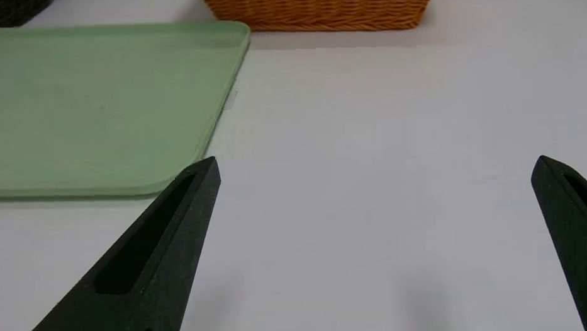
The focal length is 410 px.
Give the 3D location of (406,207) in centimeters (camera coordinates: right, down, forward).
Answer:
(7.0, 2.6, 24.5)

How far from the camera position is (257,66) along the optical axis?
406 millimetres

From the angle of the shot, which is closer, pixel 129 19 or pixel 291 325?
pixel 291 325

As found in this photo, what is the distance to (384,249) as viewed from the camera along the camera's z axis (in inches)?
8.76

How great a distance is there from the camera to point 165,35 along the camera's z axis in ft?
1.557

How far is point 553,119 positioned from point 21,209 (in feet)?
1.253

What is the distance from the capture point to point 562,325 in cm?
17.5

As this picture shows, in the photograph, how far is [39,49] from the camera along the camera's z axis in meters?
0.476

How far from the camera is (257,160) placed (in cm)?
29.6

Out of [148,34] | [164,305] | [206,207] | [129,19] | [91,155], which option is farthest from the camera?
[129,19]

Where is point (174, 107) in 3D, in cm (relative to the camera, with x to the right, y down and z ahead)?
(-9.9, -4.8, 35.9)

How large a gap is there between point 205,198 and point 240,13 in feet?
1.263

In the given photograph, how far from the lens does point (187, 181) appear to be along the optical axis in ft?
0.355

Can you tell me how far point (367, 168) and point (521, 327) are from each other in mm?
136

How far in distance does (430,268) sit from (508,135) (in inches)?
5.48

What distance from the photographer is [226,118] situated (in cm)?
34.1

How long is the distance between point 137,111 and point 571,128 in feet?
1.133

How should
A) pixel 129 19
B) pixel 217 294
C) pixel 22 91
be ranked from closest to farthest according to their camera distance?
pixel 217 294 < pixel 22 91 < pixel 129 19

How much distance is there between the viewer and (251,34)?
466 millimetres

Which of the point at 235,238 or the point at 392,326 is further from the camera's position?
the point at 235,238

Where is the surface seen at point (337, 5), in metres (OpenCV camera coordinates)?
(0.046, -0.164, 0.427)

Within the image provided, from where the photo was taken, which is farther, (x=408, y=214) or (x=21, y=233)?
(x=21, y=233)

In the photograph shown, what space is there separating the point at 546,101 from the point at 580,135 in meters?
0.049
